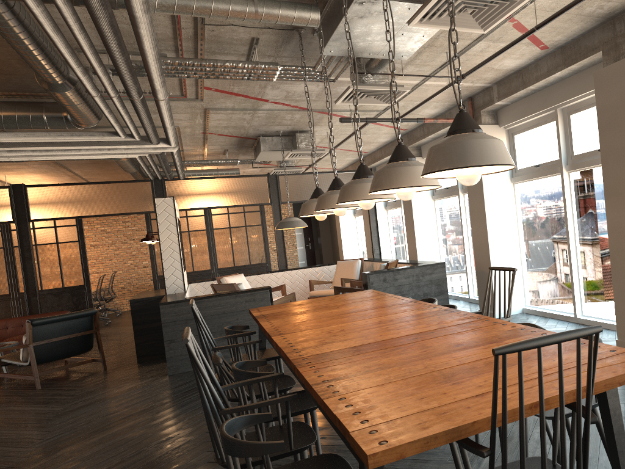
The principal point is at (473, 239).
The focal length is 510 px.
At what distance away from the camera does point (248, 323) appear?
20.0 feet

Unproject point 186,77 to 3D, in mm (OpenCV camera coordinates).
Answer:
(-2518, -1415, 4445)

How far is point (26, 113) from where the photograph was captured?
16.4 feet

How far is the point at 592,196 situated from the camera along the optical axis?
19.2ft

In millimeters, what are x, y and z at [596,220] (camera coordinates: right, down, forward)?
(1417, -217, 5850)

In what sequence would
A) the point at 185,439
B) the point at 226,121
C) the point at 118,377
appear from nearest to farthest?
the point at 185,439 < the point at 118,377 < the point at 226,121

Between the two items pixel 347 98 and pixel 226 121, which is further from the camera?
pixel 226 121

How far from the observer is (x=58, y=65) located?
3.78 meters

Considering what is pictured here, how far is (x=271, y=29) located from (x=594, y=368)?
3.88 metres

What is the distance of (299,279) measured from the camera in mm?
9688

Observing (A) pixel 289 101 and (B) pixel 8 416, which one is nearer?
(B) pixel 8 416

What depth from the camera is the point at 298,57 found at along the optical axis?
4.86 m

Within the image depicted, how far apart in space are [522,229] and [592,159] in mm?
1770

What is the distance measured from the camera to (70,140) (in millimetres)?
5633

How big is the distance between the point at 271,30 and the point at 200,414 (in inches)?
127

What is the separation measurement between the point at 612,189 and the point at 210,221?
890 centimetres

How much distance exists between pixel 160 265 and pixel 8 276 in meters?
2.31

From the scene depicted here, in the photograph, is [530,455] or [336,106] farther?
[336,106]

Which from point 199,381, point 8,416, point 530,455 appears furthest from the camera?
point 8,416

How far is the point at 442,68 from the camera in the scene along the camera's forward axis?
5.65 m

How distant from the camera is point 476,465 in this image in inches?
113

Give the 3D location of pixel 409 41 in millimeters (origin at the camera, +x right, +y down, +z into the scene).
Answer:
(-517, -1593, 4080)

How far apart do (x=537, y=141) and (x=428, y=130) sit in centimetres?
252
